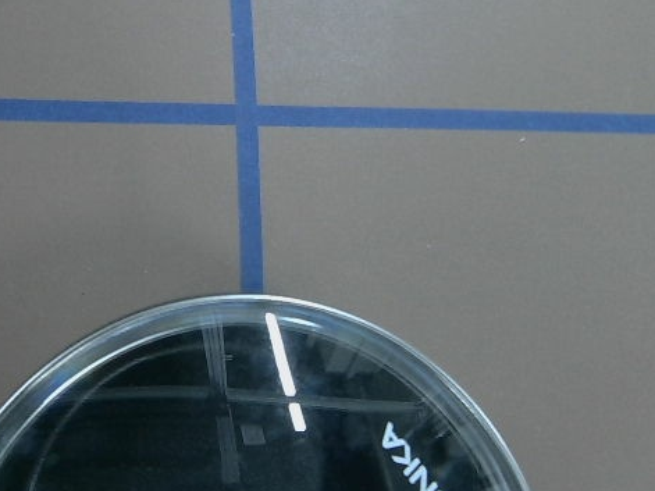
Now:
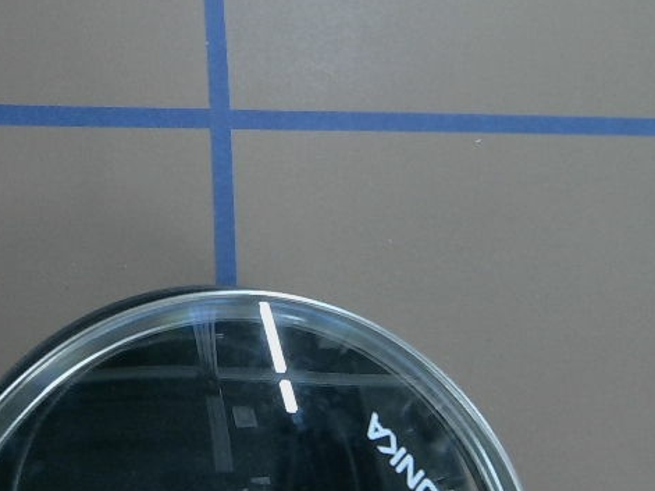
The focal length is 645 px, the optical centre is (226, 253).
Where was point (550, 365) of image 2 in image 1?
[600, 380]
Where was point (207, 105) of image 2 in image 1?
[233, 100]
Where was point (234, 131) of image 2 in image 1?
[261, 128]
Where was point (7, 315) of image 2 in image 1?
[19, 322]
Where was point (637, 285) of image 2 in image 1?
out of view
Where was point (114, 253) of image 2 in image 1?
[133, 258]
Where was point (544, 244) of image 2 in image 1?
[593, 250]
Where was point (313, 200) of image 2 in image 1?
[345, 202]
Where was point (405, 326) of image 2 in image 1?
[444, 337]
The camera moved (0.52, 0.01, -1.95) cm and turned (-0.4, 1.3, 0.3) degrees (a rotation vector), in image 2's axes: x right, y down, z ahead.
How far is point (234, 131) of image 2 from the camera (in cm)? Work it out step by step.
Match in image 1: (261, 128)
Lens distortion: small
With the camera's turn undone = (261, 128) rotated by (0.4, -1.3, -0.3) degrees = (246, 123)
Disparity in x = 246 - 234 = 12 px
Pixels from centre = 246 - 226 = 20 px
Depth = (focal length * move right - pixels from centre * move ahead) / disparity = (645 * 0.52 - 20 * (-1.95)) / 12 = (335.4 - (-39)) / 12 = 374.4 / 12 = 31.2 cm
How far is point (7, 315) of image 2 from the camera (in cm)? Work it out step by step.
Match in image 1: (19, 322)
Lens distortion: small
With the camera's turn undone = (19, 322) rotated by (0.4, -1.3, -0.3) degrees = (3, 319)
Disparity in x = 3 - 7 = -4 px, too small to triangulate
Estimated depth: about 28.4 cm
